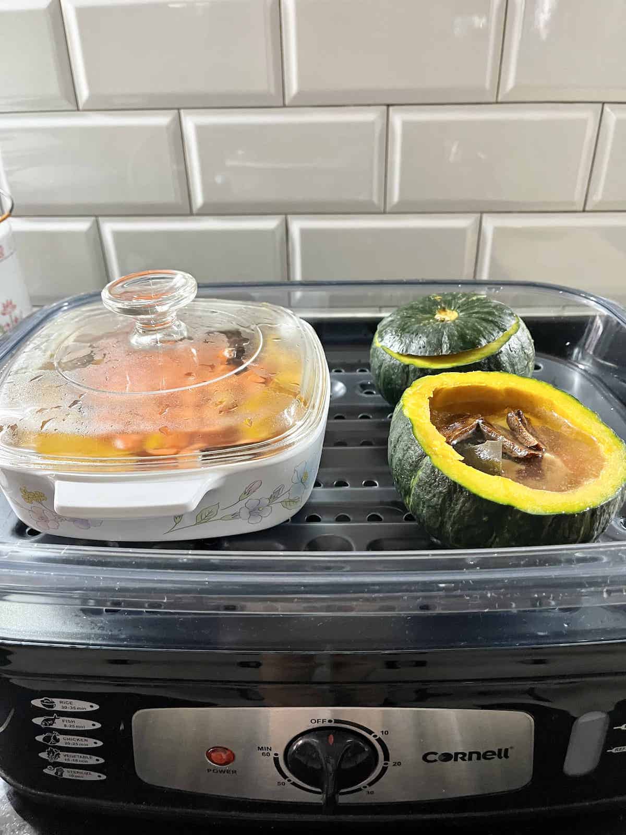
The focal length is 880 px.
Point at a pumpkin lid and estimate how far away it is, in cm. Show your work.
Pixel: (446, 325)
Edges: (375, 335), (516, 317)
Size in pixels = √((516 − 375)² + (335 − 317)²) = 142 px
Physical size ≈ 10.0 cm
Depth = focal length × physical size / size in pixels = 880 × 10.0 / 142 = 62.0 cm
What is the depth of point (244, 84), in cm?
77.6
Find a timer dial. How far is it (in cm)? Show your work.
Pixel: (332, 761)
Edges: (285, 760), (377, 761)
Size in pixels = √((377 − 285)² + (761 − 760)²) = 92 px
Physical size ≈ 5.0 cm
Depth = focal length × physical size / size in pixels = 880 × 5.0 / 92 = 47.8 cm
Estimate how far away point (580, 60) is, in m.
0.756
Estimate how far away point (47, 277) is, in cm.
89.8
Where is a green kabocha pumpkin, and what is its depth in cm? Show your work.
Pixel: (448, 342)
Edges: (370, 353), (527, 330)
Size in pixels = √((527 − 370)² + (353 − 330)²) = 159 px
Physical size ≈ 11.2 cm
Depth = focal length × physical size / size in pixels = 880 × 11.2 / 159 = 62.0 cm
